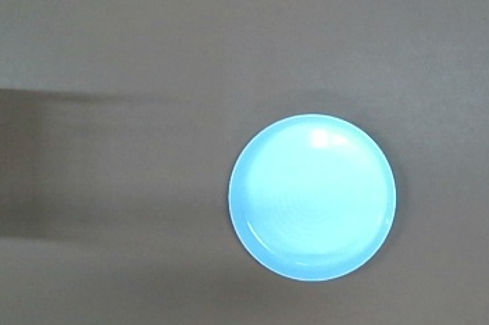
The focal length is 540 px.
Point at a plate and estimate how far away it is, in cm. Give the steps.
Pixel: (312, 197)
Edge pixels: (228, 197), (396, 197)
Apparent size = 396 - 228 = 168 px
Real size ≈ 18.6 cm
Distance from the camera = focal length * real size / apparent size = 540 * 18.6 / 168 = 59.8 cm
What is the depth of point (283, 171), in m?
0.605
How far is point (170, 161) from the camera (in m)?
0.614
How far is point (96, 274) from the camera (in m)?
0.631
